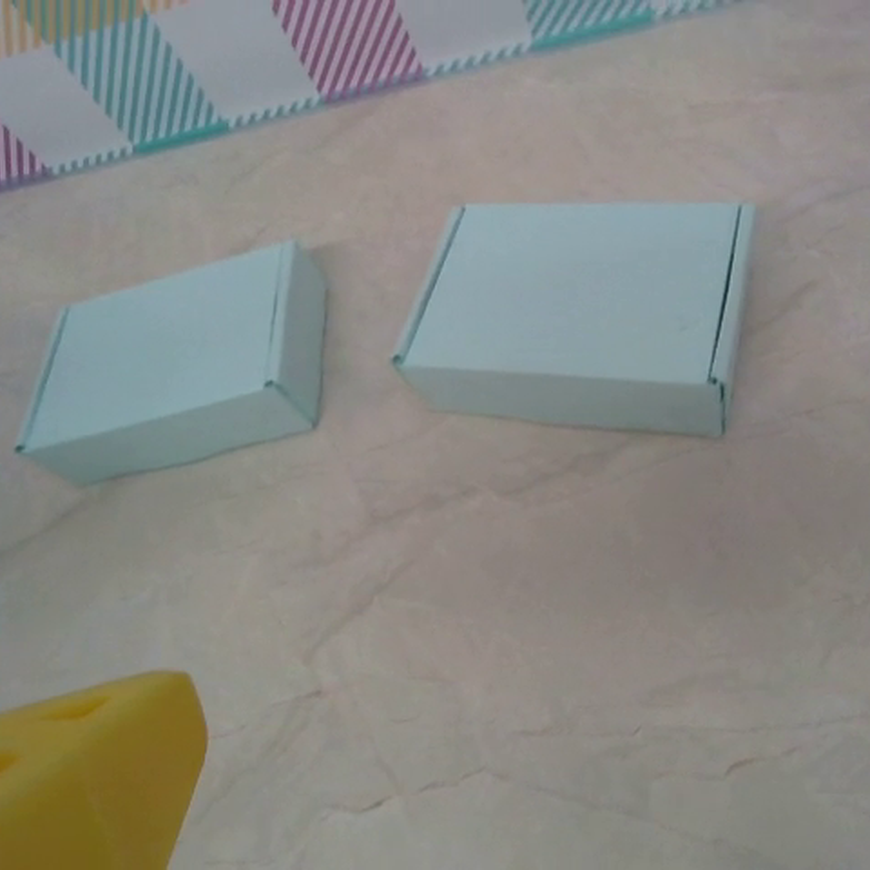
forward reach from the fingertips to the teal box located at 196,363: 28 centimeters.
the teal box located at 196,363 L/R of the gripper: Left.
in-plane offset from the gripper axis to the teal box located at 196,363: 18 centimeters to the left, then 5 centimeters down.
